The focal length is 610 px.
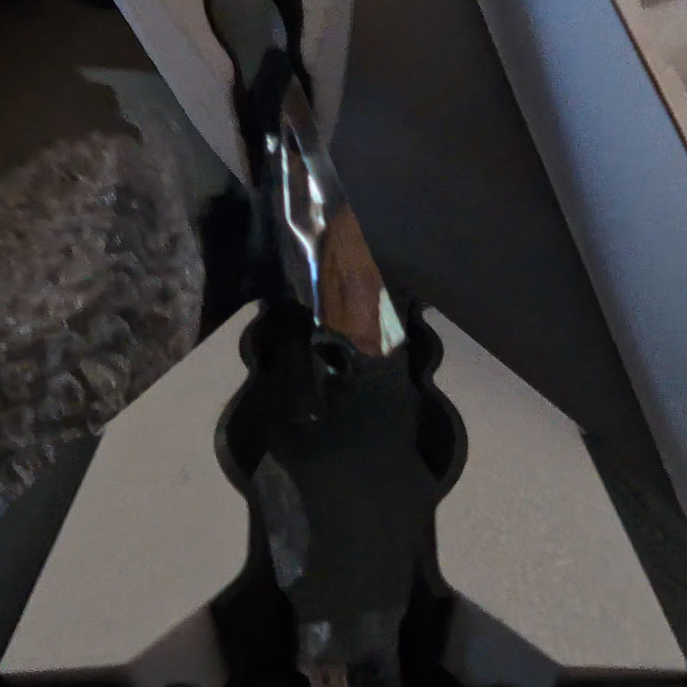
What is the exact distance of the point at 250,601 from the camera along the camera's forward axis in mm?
70

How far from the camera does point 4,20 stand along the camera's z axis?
0.326 m

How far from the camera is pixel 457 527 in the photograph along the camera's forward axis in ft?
0.254

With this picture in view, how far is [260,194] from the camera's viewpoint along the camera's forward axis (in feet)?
0.504

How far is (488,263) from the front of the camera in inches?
7.65

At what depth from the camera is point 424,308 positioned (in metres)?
0.132

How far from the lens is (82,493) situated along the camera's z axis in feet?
0.273

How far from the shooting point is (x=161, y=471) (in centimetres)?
8.7

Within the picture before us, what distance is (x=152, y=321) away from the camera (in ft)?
0.510
